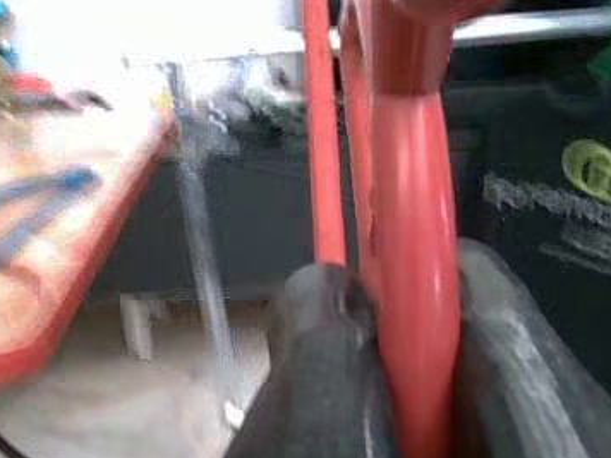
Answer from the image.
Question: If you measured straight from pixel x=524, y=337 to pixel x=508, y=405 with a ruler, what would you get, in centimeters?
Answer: About 1.0 cm.

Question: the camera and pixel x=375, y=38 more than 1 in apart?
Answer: Yep.

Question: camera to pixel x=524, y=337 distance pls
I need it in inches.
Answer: About 2.7 in.

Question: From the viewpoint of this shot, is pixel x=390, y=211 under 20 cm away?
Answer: Yep.

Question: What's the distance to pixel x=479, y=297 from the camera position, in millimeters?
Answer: About 76 mm.

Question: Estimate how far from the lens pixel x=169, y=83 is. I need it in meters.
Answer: About 0.842 m.

